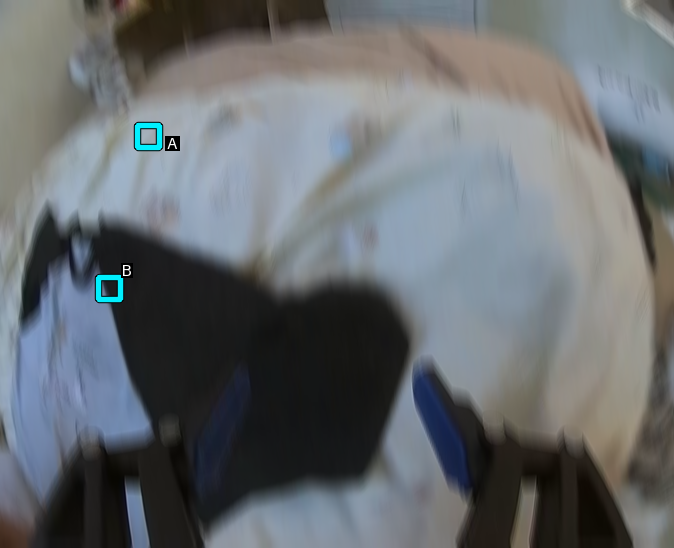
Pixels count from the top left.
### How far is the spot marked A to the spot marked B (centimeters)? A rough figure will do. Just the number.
20

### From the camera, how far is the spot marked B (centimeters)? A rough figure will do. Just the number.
25

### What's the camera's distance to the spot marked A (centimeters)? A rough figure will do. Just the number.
30

